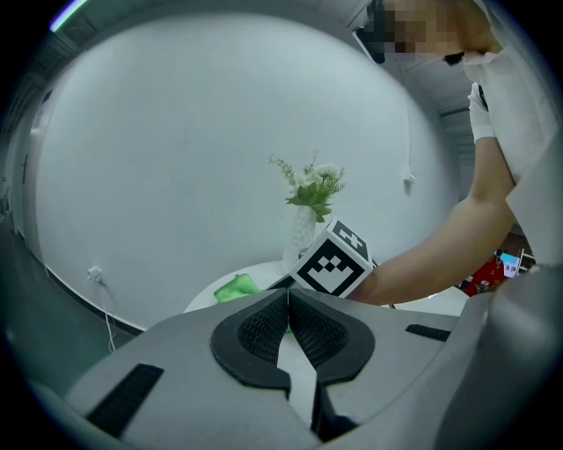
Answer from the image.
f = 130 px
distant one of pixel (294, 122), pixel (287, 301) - pixel (294, 122)
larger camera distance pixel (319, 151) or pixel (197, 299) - pixel (319, 151)
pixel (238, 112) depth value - 39.7 cm
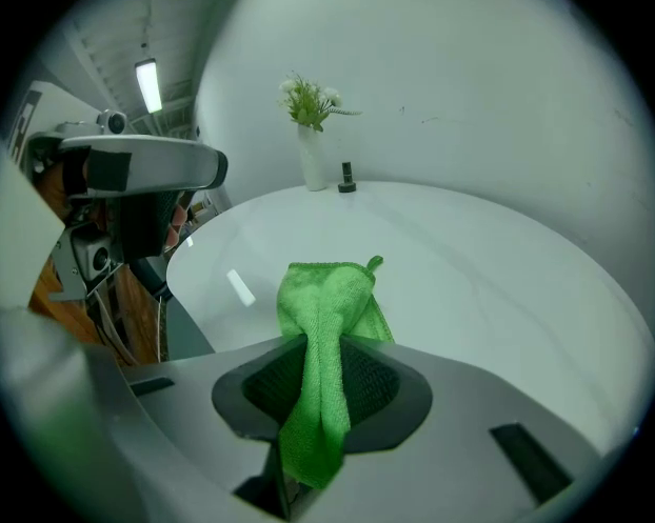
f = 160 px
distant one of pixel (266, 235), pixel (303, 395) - pixel (266, 235)
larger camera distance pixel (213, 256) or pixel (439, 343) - pixel (213, 256)
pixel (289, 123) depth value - 60.4 cm
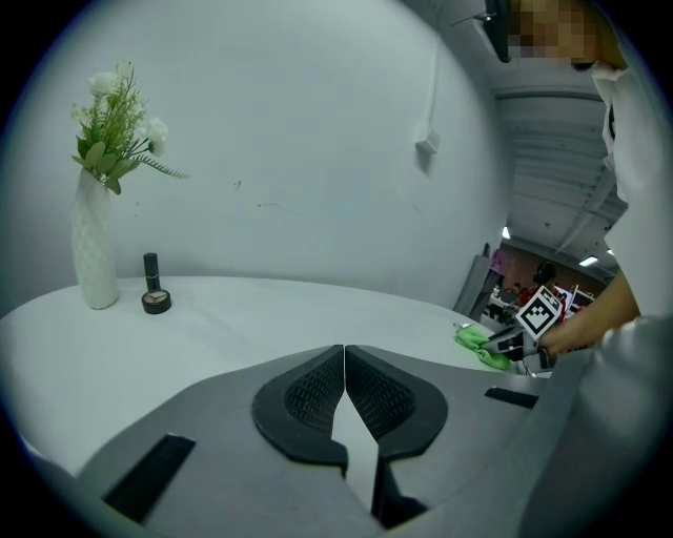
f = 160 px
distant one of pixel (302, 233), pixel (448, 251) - pixel (448, 251)
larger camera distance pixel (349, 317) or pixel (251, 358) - pixel (349, 317)
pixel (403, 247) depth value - 58.7 cm
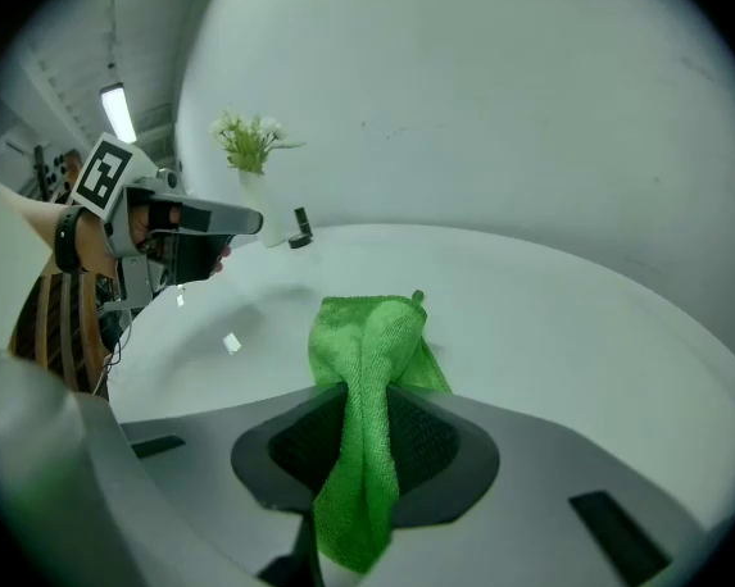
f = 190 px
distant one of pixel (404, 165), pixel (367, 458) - pixel (404, 165)
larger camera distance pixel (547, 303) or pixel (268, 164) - pixel (268, 164)
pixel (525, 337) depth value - 12.1 cm
